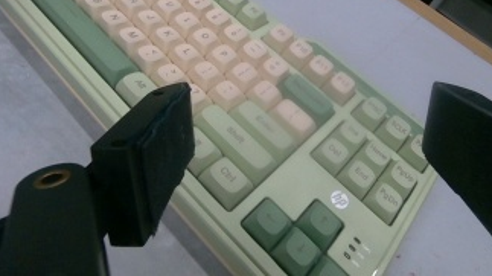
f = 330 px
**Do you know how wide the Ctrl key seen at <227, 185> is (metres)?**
0.022 meters.

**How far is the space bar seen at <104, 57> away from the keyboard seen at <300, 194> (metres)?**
0.133 meters.

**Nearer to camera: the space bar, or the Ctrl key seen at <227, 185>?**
The Ctrl key.

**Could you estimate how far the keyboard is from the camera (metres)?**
0.175 meters.

